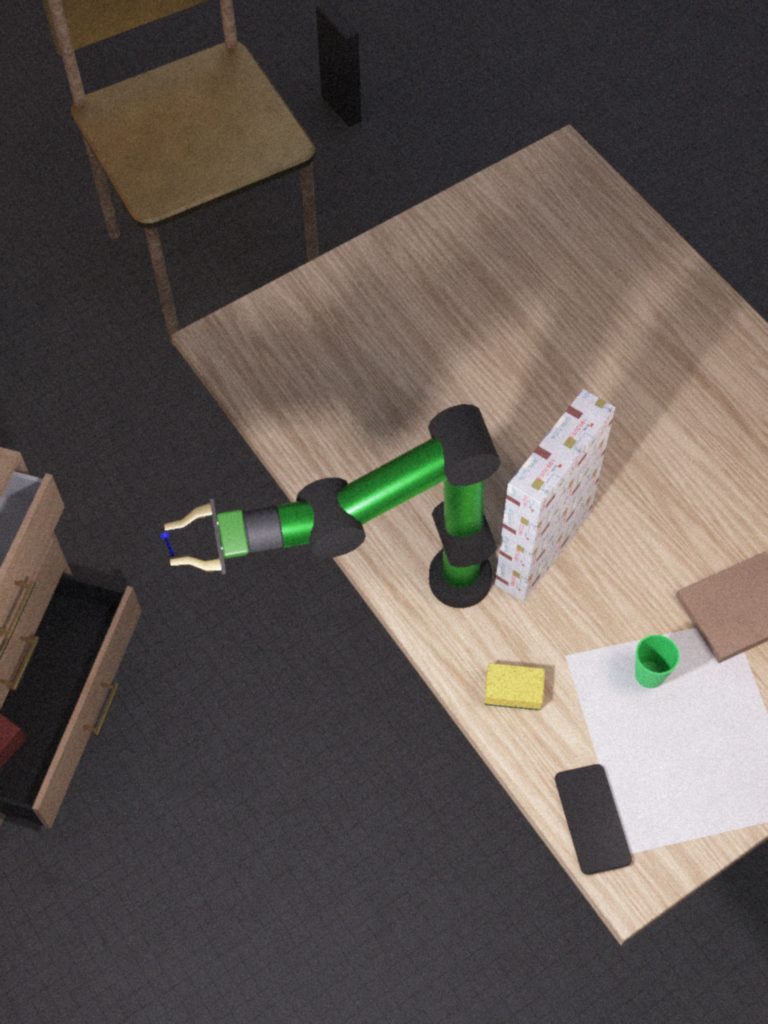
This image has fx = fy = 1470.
The range from the camera to the cup @ (655, 660) is 2.25 m.
The point at (252, 353) lies at roughly 2.56 m from the camera.
The camera is separated from the point at (133, 522) by 3.32 m.
The camera sees the phone @ (592, 819) at a depth of 2.13 m.
